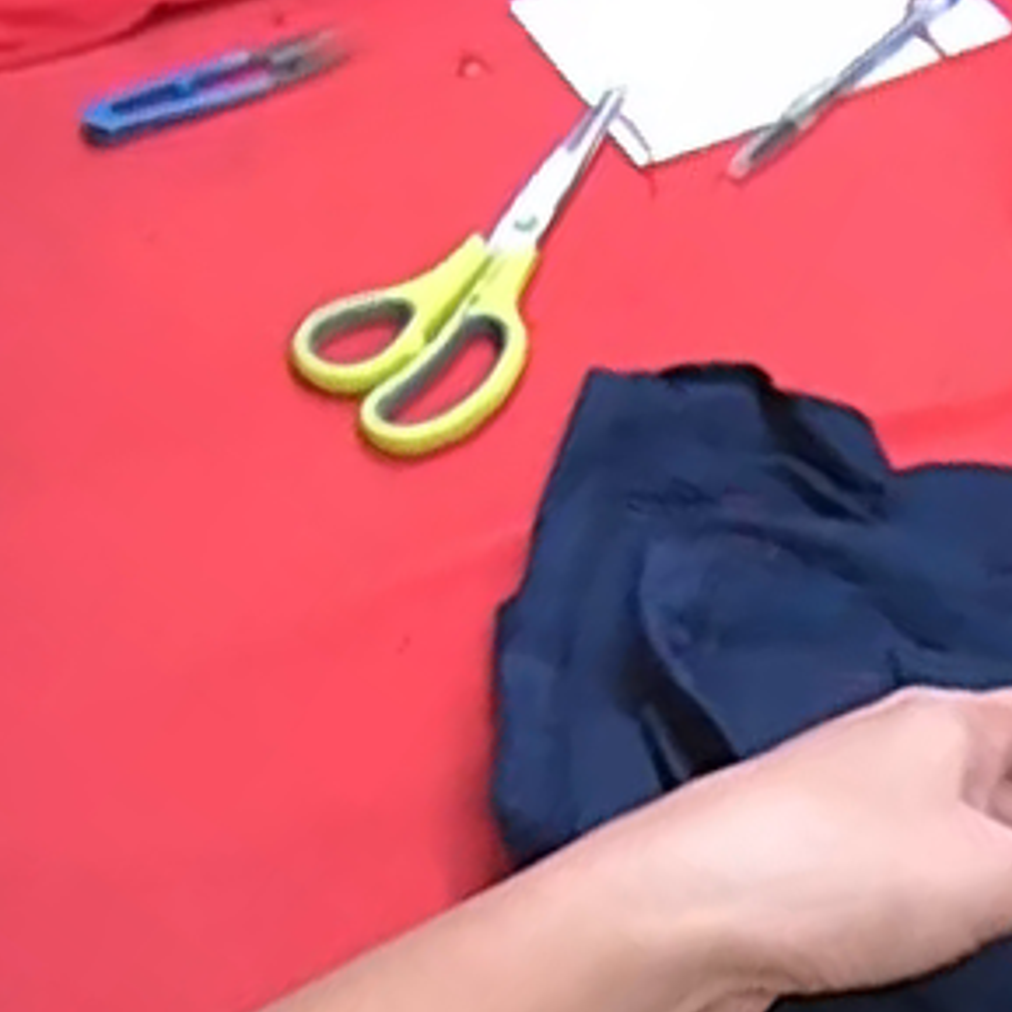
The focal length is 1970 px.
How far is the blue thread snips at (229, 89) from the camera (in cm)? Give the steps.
Endpoints: (80, 133), (346, 43)
True size ≈ 10.5 cm
Apparent size = √((346 - 80)² + (133 - 43)²) = 281 px
Distance from the camera = focal length · true size / apparent size = 1970 · 10.5 / 281 = 73.6 cm
